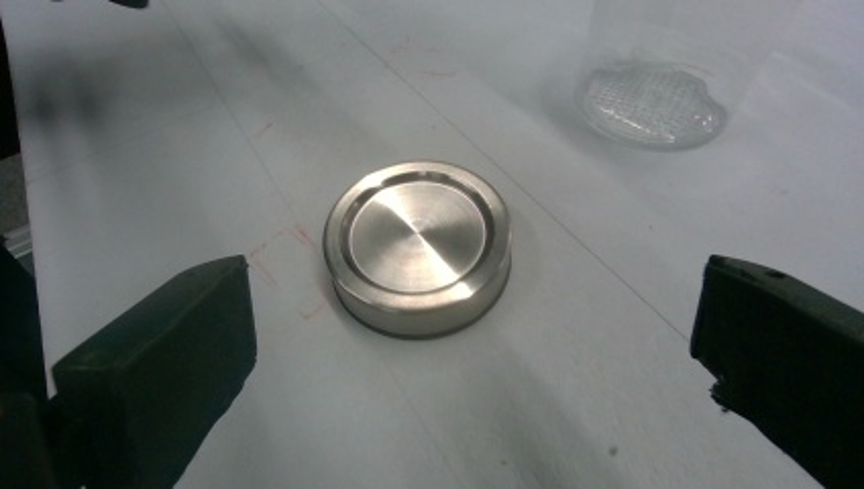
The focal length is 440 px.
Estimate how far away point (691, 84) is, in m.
0.235
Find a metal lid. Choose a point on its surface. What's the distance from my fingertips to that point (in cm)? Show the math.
Where the fingertips would meet: pixel (466, 269), depth ~ 11.2 cm
Metal lid: pixel (418, 223), depth ~ 17.1 cm
Forward = object depth - fingertip depth = 17.1 - 11.2 = 5.9 cm
Right of the fingertips ~ -1.4 cm
Down from the fingertips ~ -1.5 cm
Distance = sqrt(forward**2 + right**2 + down**2) = sqrt(5.9**2 + (-1.4)**2 + (-1.5)**2) = 6.2 cm
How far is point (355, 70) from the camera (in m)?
0.262
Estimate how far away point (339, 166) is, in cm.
21.7
